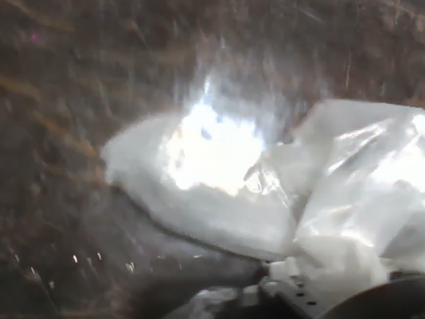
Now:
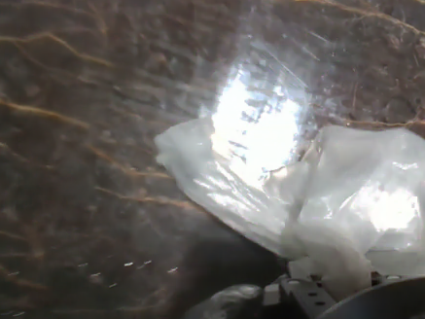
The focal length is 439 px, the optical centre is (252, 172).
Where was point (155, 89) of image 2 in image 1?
[122, 59]
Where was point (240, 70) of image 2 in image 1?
[222, 44]
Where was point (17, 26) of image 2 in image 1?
out of view
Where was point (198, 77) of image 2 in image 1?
[174, 48]
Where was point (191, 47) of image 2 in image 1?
[167, 16]
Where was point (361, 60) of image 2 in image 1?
[353, 39]
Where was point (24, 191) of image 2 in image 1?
out of view
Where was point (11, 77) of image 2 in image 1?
out of view
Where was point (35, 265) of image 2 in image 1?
out of view
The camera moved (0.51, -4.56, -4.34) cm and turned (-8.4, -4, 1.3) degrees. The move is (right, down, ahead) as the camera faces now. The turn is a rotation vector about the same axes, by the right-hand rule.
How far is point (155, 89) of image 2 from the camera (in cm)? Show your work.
In image 1: (122, 59)
Lens distortion: small
Without the rotation = (122, 59) rotated by (8.4, 4, -1.3) degrees = (146, -7)
Parallax in y = -7 − 89 = -96 px
Pixels from centre = -7 − 172 = -179 px
Depth = (focal length × move down − pixels from centre × move ahead) ÷ parallax = (439 × (-4.56) − (-179) × (-4.34)) ÷ (-96) = (-2001.84 − 776.86) ÷ (-96) = -2778.7 ÷ (-96) = 28.9 cm
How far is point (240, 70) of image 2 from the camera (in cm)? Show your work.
In image 1: (222, 44)
Lens distortion: small
Without the rotation = (222, 44) rotated by (8.4, 4, -1.3) degrees = (248, -29)
Parallax in y = -29 − 70 = -99 px
Pixels from centre = -29 − 172 = -201 px
Depth = (focal length × move down − pixels from centre × move ahead) ÷ parallax = (439 × (-4.56) − (-201) × (-4.34)) ÷ (-99) = (-2001.84 − 872.34) ÷ (-99) = -2874.18 ÷ (-99) = 29.0 cm
